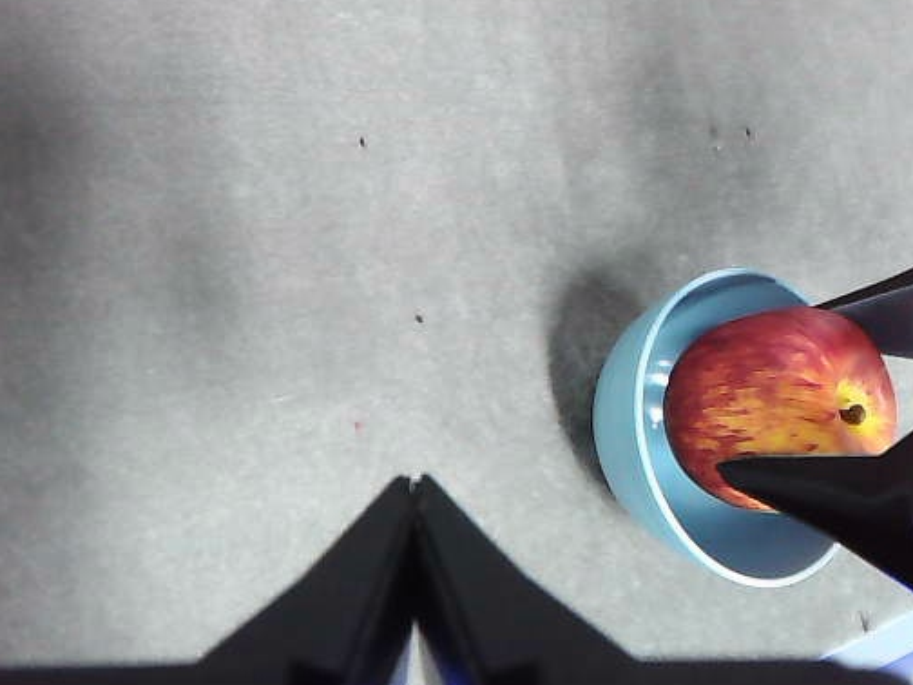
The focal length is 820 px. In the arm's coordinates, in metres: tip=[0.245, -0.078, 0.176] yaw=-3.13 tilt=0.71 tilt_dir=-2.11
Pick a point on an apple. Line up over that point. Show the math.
Apple: at (783, 379)
Going straight down, the gripper lands at: (204, 534)
Offset right in the picture ≈ 0.181 m
Offset up in the picture ≈ 0.052 m
Picture right, in the arm's axes = (cos(yaw), sin(yaw)) = (cos(-3.13), sin(-3.13)) = (-1.000, -0.012)
Picture up, in the arm's axes = (-sin(yaw), cos(yaw)) = (0.012, -1.000)
Move = offset right × picture right + offset up × picture up = 0.181 × (-1.000, -0.012) + 0.052 × (0.012, -1.000) = (-0.180, -0.054) m
Target = tip + move = (0.245, -0.078) + (-0.180, -0.054) = (0.065, -0.132) m
Length of the move = √((-0.180)² + (-0.054)²) = 0.188 m
Lined up before the move (within 0.02 m)? 0.188 ≥ 0.02, so no
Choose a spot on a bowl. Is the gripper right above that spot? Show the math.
Bowl: at (754, 548)
Going straight down, the gripper lands at: (204, 534)
Offset right in the picture ≈ 0.211 m
Offset up in the picture ≈ -0.006 m
Picture right, in the arm's axes = (cos(yaw), sin(yaw)) = (cos(-3.13), sin(-3.13)) = (-1.000, -0.012)
Picture up, in the arm's axes = (-sin(yaw), cos(yaw)) = (0.012, -1.000)
Move = offset right × picture right + offset up × picture up = 0.211 × (-1.000, -0.012) + (-0.006) × (0.012, -1.000) = (-0.211, 0.003) m
Target = tip + move = (0.245, -0.078) + (-0.211, 0.003) = (0.034, -0.075) m
Length of the move = √((-0.211)² + 0.003²) = 0.211 m
Lined up (within 0.02 m)? 0.211 ≥ 0.02, so no
